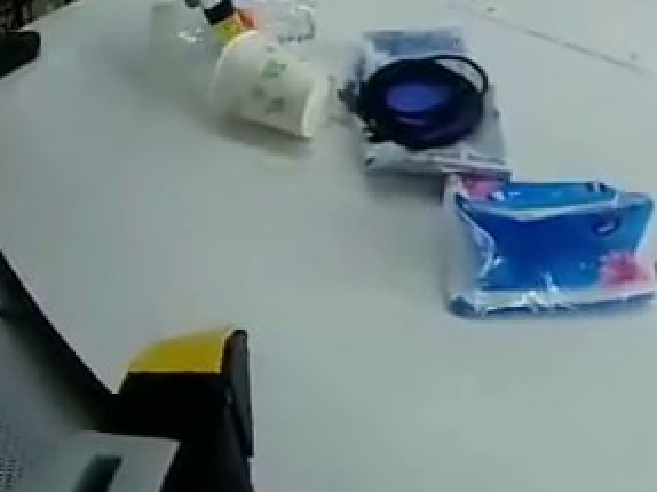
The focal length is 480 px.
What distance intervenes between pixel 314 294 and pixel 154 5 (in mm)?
482

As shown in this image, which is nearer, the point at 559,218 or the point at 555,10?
the point at 559,218

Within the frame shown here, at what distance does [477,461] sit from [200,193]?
242 mm

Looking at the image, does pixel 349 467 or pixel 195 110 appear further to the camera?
pixel 195 110

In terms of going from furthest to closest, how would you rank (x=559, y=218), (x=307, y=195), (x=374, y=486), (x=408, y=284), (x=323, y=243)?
(x=307, y=195) → (x=323, y=243) → (x=408, y=284) → (x=559, y=218) → (x=374, y=486)

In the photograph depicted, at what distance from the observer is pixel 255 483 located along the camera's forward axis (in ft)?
0.689

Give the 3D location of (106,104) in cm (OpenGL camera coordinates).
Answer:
(-21.7, 11.4, -40.9)

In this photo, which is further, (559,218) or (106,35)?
(106,35)

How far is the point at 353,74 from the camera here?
0.434 metres

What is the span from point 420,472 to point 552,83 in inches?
15.55

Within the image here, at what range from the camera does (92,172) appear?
350 mm

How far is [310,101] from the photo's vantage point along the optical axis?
1.108ft

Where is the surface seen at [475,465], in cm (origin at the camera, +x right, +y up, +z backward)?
(6.0, -10.9, -20.8)

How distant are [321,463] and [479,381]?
0.092 meters

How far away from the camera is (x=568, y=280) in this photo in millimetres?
260

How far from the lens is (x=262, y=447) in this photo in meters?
0.222

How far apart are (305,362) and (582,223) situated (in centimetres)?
17.6

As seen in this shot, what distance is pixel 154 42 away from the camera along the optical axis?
0.486 meters

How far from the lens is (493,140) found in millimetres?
342

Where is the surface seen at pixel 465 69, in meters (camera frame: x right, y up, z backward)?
(0.118, 0.155, -0.391)

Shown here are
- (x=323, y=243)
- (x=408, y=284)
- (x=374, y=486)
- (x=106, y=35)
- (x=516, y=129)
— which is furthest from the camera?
(x=106, y=35)

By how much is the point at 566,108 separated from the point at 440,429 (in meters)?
0.328

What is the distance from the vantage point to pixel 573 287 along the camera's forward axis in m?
0.258
